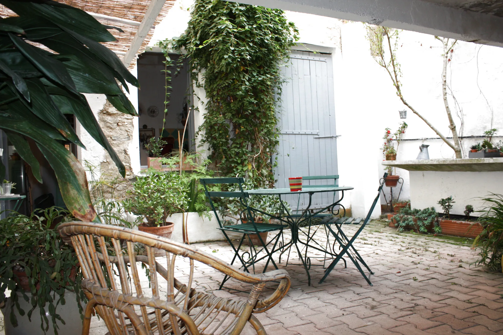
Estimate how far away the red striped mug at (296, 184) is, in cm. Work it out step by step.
Endpoints: (295, 177), (295, 191)
Real size ≈ 12.4 cm
Size in pixels = 191 − 177 = 14 px
Focal length ≈ 390 px
Distance = focal length × real size / size in pixels = 390 × 12.4 / 14 = 345.4 cm
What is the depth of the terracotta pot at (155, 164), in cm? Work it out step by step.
Endpoints: (147, 163), (161, 163)
Real size ≈ 20.7 cm
Size in pixels = 161 − 147 = 14 px
Distance = focal length × real size / size in pixels = 390 × 20.7 / 14 = 576.6 cm
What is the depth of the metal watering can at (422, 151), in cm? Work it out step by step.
Endpoints: (422, 143), (422, 159)
Real size ≈ 24.9 cm
Size in pixels = 159 − 143 = 16 px
Distance = focal length × real size / size in pixels = 390 × 24.9 / 16 = 606.9 cm
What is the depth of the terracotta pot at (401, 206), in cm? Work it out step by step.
Endpoints: (393, 208), (409, 205)
Real size ≈ 30.7 cm
Size in pixels = √((409 − 393)² + (208 − 205)²) = 16 px
Distance = focal length × real size / size in pixels = 390 × 30.7 / 16 = 748.3 cm
